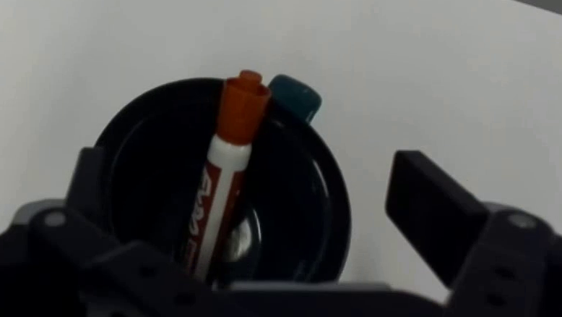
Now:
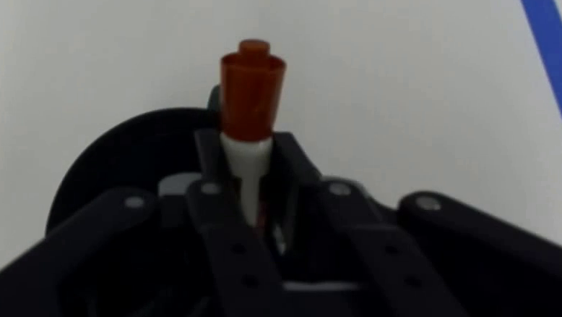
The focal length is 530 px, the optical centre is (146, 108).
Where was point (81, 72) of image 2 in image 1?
[157, 23]
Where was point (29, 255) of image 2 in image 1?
on the gripper
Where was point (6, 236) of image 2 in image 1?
[62, 151]
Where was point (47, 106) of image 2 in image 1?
[120, 47]
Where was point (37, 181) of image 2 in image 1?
[98, 110]
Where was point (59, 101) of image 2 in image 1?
[132, 45]
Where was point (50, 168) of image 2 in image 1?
[112, 103]
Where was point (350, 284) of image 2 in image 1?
on the gripper
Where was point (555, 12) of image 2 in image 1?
out of view
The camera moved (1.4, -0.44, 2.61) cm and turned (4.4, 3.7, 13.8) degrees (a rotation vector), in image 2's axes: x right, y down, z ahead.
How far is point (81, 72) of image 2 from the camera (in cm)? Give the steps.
Match in image 1: (157, 23)
Lens distortion: small
Without the rotation = (157, 23) rotated by (-4.4, -3.7, -13.8) degrees = (108, 68)
Shift in x = 108 − 81 = 27 px
Pixels from centre = 108 − 146 = -38 px
Depth = (focal length × move right − pixels from centre × move ahead) ÷ shift = (530 × 1.4 − (-38) × 2.61) ÷ 27 = (742 − (-99.18)) ÷ 27 = 841.18 ÷ 27 = 31.2 cm
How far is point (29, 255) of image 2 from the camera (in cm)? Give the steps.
Match in image 1: it moves with the camera, so can't triangulate
Estimated depth ≈ 10.3 cm
